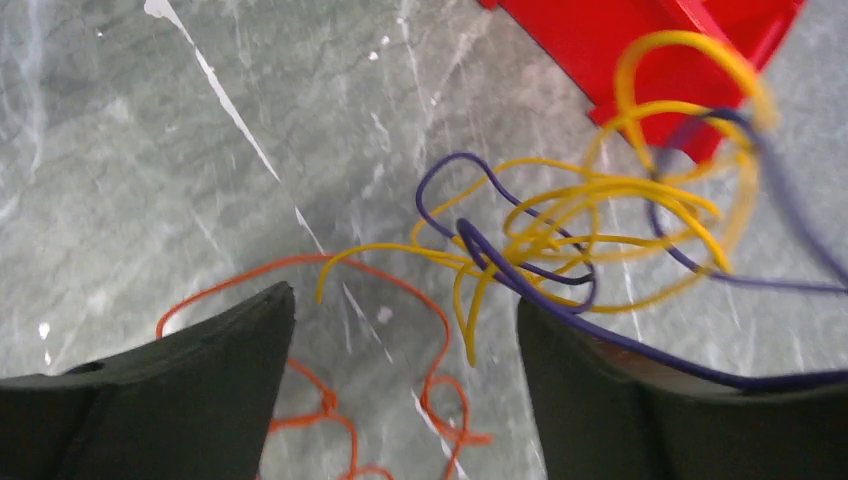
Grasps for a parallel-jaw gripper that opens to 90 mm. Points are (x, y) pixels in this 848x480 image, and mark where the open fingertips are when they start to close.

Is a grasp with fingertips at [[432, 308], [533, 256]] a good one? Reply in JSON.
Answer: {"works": true}

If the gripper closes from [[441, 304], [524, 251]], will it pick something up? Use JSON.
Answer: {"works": true}

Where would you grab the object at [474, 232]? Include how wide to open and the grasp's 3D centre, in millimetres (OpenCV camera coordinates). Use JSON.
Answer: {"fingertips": [[457, 314], [524, 279]], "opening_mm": 32, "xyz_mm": [27, 21, 169]}

